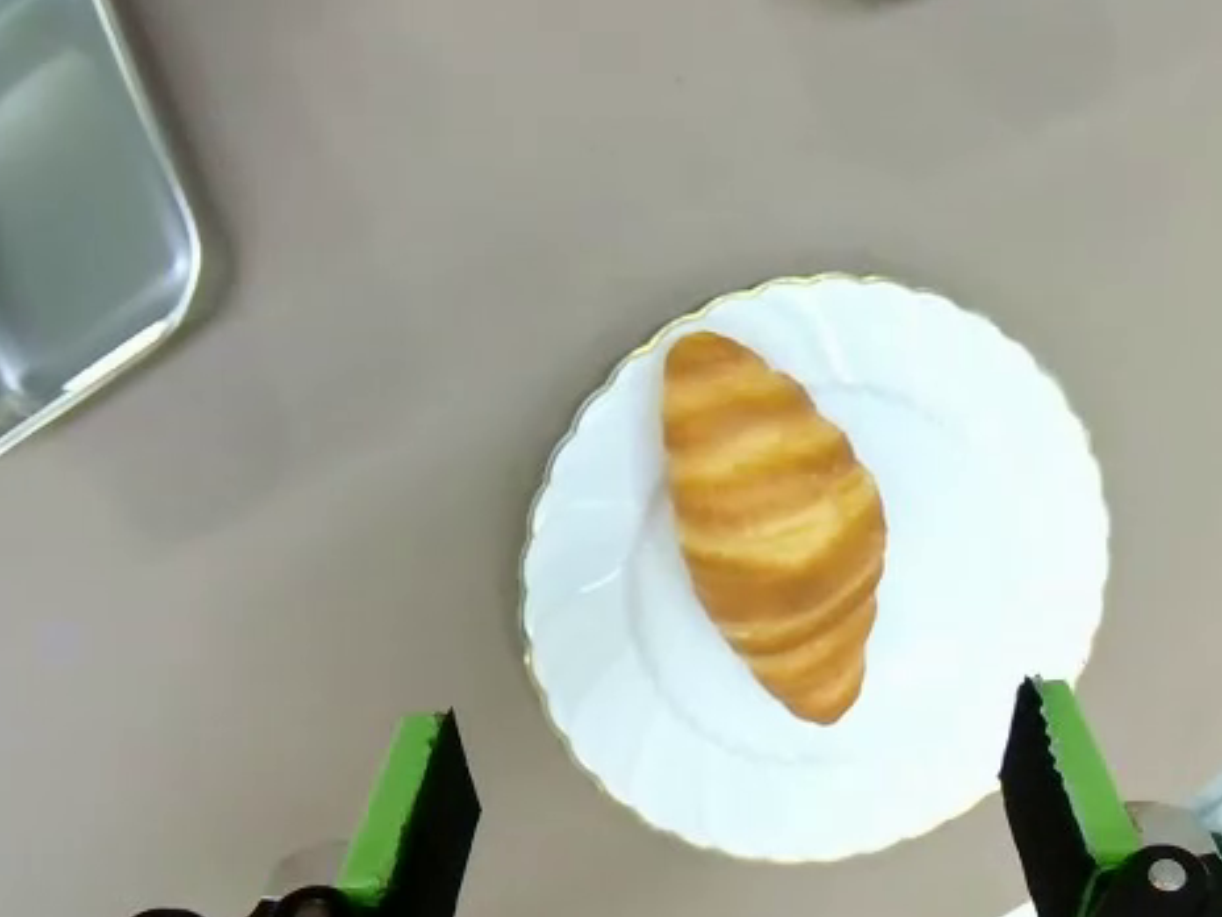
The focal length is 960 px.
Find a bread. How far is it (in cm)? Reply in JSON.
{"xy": [775, 525], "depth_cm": 29.4}
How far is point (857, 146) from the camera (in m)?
0.325
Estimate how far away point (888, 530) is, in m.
0.345
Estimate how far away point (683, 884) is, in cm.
36.9
